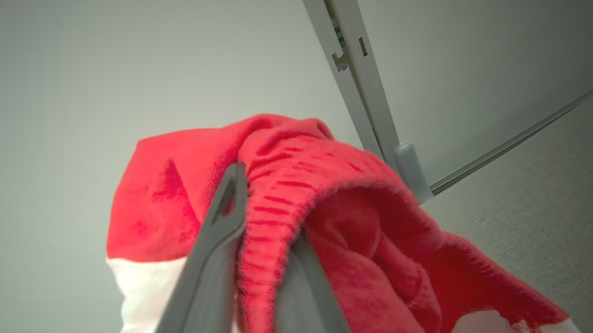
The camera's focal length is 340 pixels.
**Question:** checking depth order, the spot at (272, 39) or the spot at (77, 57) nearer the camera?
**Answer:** spot at (77, 57)

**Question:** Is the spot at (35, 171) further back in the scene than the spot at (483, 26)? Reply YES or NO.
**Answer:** NO

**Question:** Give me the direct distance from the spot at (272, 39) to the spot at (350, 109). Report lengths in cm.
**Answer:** 20.4

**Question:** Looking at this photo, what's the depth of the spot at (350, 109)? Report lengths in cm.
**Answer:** 64.5

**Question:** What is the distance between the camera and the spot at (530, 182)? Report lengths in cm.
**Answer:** 44.6

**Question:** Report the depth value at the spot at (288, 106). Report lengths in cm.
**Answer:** 59.6

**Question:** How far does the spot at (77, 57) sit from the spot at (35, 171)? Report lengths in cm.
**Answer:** 21.2

